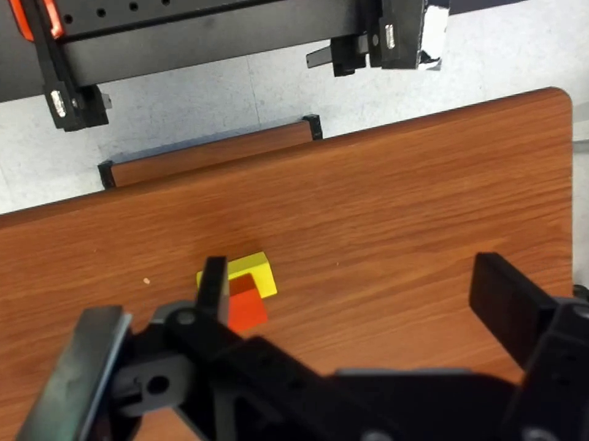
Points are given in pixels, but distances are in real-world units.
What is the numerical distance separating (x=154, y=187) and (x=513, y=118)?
1.048ft

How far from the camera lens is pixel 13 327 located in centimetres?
36.6

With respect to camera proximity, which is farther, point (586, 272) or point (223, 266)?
point (586, 272)

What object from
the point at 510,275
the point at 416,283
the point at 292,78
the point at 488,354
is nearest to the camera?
the point at 510,275

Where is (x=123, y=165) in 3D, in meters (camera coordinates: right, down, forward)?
(-0.388, -0.124, 1.003)

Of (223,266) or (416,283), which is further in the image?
(416,283)

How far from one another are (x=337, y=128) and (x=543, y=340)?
1072 millimetres

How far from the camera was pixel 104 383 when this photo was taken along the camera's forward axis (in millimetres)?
88

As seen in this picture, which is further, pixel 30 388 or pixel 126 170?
pixel 126 170

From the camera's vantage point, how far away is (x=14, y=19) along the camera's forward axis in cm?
34.4

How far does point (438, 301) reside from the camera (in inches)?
17.72

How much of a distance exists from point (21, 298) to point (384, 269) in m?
0.316

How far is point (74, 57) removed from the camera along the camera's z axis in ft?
1.171

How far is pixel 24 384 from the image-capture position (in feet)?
1.254

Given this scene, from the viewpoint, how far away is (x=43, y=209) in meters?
0.350

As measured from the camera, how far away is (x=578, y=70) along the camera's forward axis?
4.004 ft

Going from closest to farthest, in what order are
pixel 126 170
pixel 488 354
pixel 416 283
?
pixel 416 283 < pixel 488 354 < pixel 126 170

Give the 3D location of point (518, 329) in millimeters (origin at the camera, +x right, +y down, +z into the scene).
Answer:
(65, 32, 134)

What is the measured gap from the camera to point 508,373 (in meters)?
0.497

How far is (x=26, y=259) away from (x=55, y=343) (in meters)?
0.080

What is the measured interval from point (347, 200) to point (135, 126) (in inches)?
31.14

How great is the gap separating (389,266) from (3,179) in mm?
975

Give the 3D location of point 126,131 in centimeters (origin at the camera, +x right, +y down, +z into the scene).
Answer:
(-39.4, -20.9, 103.8)
